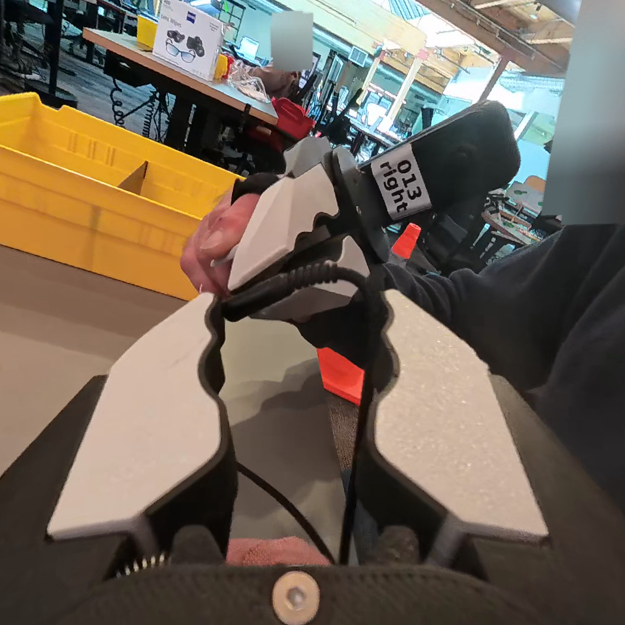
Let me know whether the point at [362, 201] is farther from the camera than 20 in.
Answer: No
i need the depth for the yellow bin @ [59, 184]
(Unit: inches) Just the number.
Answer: 13.6
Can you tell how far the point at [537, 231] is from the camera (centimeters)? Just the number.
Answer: 301.3
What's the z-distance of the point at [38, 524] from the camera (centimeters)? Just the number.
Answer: 5.8
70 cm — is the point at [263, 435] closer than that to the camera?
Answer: Yes
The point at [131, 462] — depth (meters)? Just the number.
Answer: 0.068
